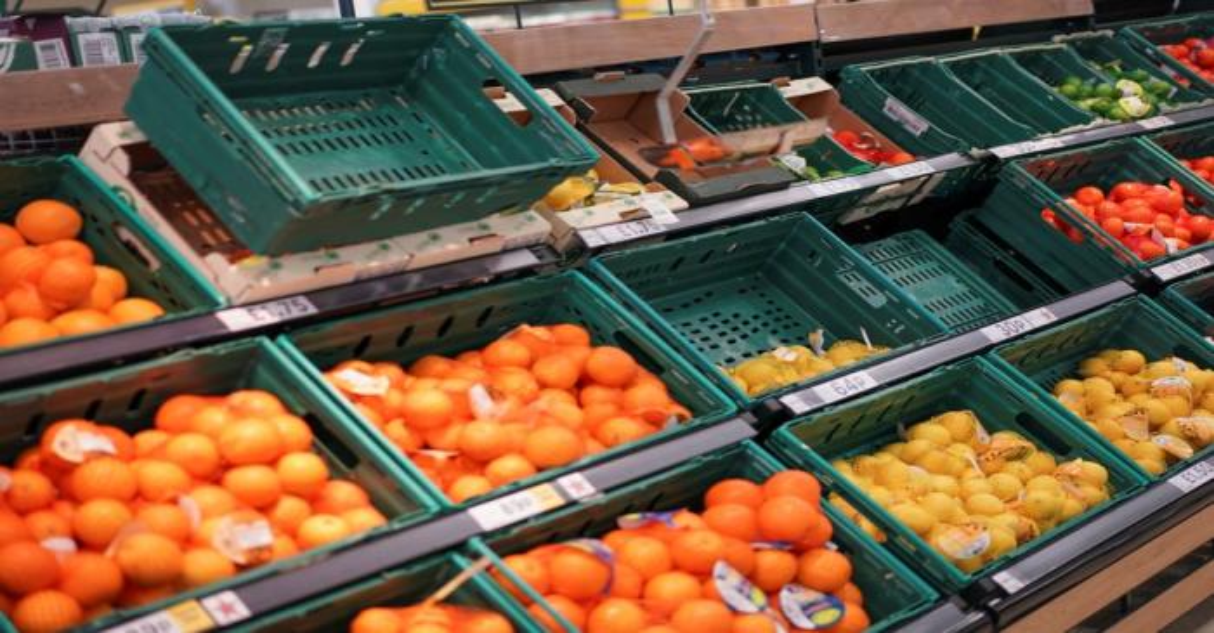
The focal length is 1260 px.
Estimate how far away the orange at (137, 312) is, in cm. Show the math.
Edge pixels: (108, 315), (161, 306)
Physical span ≈ 10.1 cm
Apparent span = √((161 - 108)² + (315 - 306)²) = 54 px
Depth = focal length · physical span / apparent span = 1260 · 10.1 / 54 = 235.7 cm
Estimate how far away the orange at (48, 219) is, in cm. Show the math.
Edge pixels: (14, 227), (81, 215)
Physical span ≈ 13.2 cm
Apparent span = √((81 - 14)² + (227 - 215)²) = 68 px
Depth = focal length · physical span / apparent span = 1260 · 13.2 / 68 = 244.6 cm
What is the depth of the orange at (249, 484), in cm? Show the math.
Edge pixels: (223, 485), (281, 485)
Physical span ≈ 9.8 cm
Apparent span = 281 - 223 = 58 px
Depth = focal length · physical span / apparent span = 1260 · 9.8 / 58 = 212.9 cm
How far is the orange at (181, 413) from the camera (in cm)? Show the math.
Edge pixels: (154, 427), (209, 398)
Physical span ≈ 11.1 cm
Apparent span = √((209 - 154)² + (427 - 398)²) = 62 px
Depth = focal length · physical span / apparent span = 1260 · 11.1 / 62 = 225.6 cm
